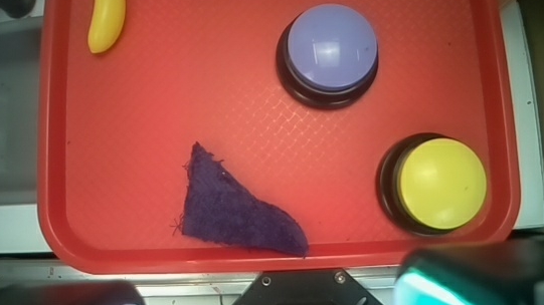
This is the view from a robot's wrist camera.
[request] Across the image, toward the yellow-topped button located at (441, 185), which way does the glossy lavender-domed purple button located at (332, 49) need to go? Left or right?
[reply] right
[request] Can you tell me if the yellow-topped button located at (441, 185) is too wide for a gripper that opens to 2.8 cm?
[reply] yes
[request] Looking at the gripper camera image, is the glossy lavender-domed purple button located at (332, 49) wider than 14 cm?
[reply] no
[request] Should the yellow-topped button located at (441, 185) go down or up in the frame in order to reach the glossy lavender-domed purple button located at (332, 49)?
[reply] up
